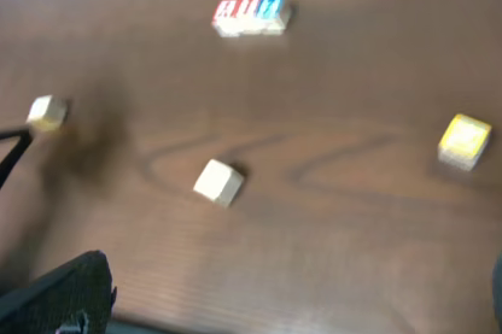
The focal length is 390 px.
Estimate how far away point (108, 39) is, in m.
0.60
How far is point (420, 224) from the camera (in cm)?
33.7
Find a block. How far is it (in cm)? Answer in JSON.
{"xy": [466, 136], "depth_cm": 32.7}
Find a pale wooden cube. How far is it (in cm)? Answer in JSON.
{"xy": [48, 110], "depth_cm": 52.4}
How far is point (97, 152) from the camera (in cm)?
49.8
